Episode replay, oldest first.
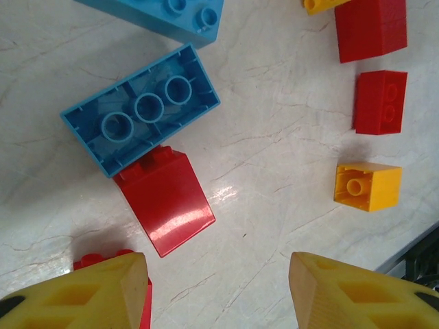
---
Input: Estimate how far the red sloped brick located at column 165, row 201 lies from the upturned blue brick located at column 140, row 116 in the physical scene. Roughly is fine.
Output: 40 mm.
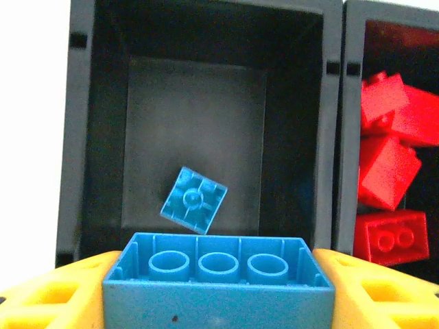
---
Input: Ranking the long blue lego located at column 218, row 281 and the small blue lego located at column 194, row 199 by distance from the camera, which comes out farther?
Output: The small blue lego.
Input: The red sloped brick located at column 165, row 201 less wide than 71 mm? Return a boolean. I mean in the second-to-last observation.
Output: True
